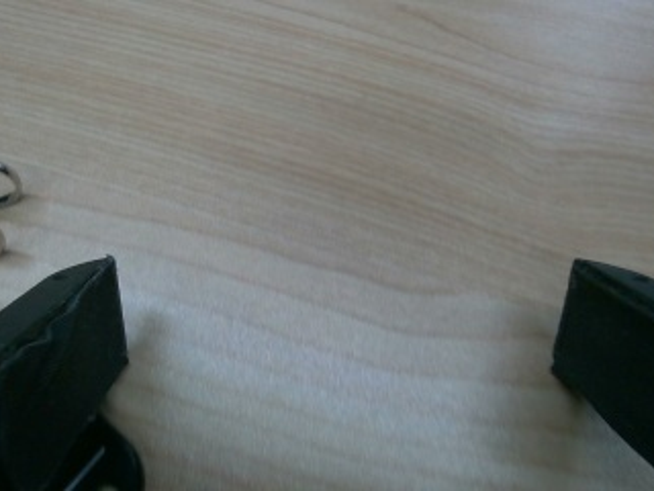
Compute the norm of the vector from point (283, 195) to point (135, 393). I need it in inches.
About 2.2 inches, straight-line.
If I'm looking through this camera, how far away is point (426, 84) (inches)?
Its depth is about 5.2 inches.
Which is the more faraway one, point (256, 140) or point (599, 60)?
Point (599, 60) is further away.
Measure point (599, 60) to point (334, 459), straight line. I need it in inches.
The distance is about 5.5 inches.
How far is it from point (256, 140) over to point (266, 78) (inches)?
I get 0.9 inches.
Judging by depth only, is point (135, 393) nearer to the viewer than point (283, 195)? (yes/no)
Yes
What depth does the camera see point (266, 78) at (inches)?
Looks like 5.1 inches.
How far does the camera sit from point (334, 459) (inches)?
About 3.4 inches.
